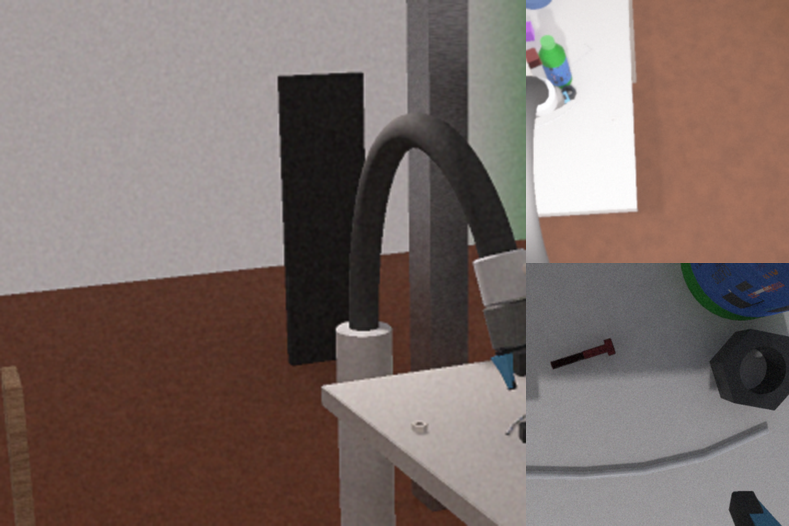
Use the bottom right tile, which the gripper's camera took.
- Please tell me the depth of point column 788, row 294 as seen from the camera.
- 9.5 centimetres.
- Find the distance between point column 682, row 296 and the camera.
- 14.6 centimetres.
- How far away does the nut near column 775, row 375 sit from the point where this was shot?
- 14.7 centimetres.
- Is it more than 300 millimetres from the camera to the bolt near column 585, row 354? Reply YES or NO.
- NO.
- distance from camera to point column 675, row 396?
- 15.1 centimetres.
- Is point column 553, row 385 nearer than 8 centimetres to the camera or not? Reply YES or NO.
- NO.
